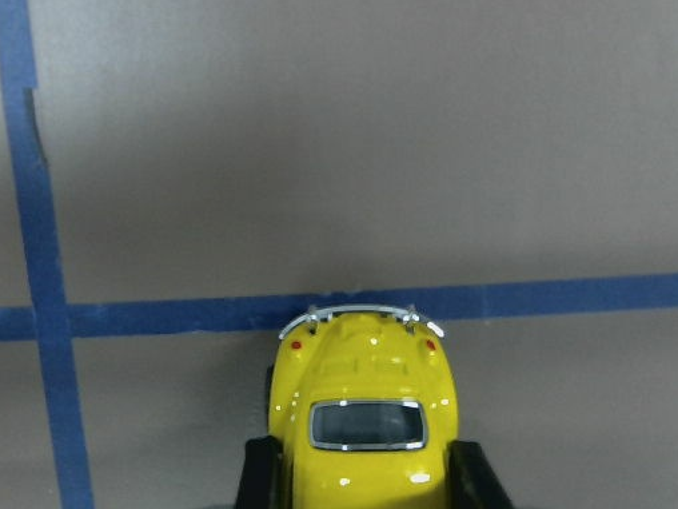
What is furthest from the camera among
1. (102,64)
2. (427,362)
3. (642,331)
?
(642,331)

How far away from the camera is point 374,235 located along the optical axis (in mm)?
182

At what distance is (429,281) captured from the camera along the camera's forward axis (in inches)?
7.31

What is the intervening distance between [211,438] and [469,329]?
8.7cm

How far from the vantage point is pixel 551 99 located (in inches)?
6.96

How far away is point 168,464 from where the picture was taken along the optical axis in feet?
0.641

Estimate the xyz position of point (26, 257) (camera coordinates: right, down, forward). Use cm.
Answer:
(-9.3, 0.1, 18.0)

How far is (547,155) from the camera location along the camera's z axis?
0.590ft

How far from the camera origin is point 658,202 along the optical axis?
7.25 inches

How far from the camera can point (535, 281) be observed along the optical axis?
18.7 cm

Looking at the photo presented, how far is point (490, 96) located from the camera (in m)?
0.176

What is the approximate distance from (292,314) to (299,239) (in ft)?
0.076

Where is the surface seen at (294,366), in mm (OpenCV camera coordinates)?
(-11, 27, 146)

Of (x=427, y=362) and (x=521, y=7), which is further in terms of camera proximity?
(x=521, y=7)

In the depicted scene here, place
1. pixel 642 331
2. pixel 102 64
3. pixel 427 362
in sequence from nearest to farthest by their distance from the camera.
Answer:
pixel 427 362, pixel 102 64, pixel 642 331

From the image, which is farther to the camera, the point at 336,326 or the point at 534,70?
the point at 534,70

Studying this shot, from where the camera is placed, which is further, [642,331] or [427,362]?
[642,331]

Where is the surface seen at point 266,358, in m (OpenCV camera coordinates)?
(-0.022, 0.032, 0.189)

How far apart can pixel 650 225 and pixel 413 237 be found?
7.0 cm

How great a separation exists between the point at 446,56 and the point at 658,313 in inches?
3.96

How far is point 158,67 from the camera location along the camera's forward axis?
6.75 inches

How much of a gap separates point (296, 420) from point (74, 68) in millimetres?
115

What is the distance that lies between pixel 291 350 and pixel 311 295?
0.038m
